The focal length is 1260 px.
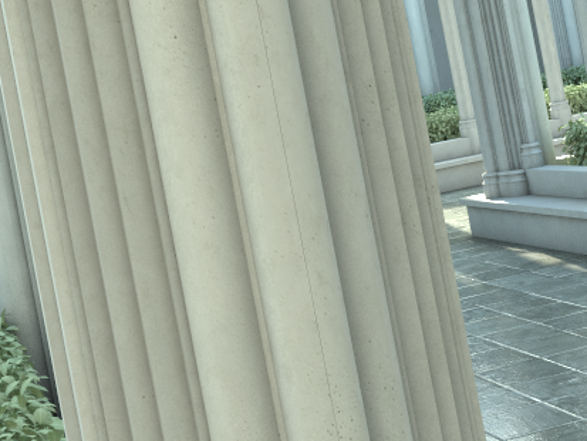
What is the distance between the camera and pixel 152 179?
201 cm

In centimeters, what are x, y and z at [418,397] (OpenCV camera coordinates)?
(21, 29, 220)

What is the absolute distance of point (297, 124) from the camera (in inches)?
75.5

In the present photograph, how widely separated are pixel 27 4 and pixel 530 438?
422 cm

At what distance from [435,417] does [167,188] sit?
61cm

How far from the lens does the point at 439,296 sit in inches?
89.6

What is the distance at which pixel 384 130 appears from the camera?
2184 mm

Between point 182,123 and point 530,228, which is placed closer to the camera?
point 182,123

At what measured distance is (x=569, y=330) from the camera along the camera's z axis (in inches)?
302

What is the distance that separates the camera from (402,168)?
2.20m

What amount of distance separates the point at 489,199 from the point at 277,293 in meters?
9.73

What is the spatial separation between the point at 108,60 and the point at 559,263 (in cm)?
818

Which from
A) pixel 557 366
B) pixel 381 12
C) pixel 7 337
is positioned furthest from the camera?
pixel 557 366

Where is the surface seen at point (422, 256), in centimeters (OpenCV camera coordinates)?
(22, 6, 222)

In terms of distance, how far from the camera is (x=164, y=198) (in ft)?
6.63

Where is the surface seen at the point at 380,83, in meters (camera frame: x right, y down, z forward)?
(0.15, -0.24, 2.18)

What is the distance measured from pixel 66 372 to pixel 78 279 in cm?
48

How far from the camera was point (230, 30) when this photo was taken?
1.89 metres

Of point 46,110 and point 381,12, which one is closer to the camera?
point 46,110

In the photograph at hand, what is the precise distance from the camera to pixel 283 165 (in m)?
1.91

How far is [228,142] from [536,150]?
9607mm

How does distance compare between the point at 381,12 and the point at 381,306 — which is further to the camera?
the point at 381,12

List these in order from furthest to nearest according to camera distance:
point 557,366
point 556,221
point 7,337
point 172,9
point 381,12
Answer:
point 556,221 → point 557,366 → point 7,337 → point 381,12 → point 172,9
